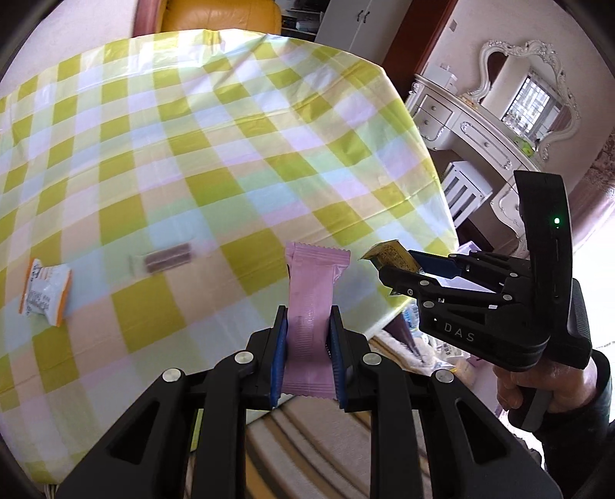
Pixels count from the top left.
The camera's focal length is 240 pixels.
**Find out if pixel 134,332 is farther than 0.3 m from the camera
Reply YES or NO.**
NO

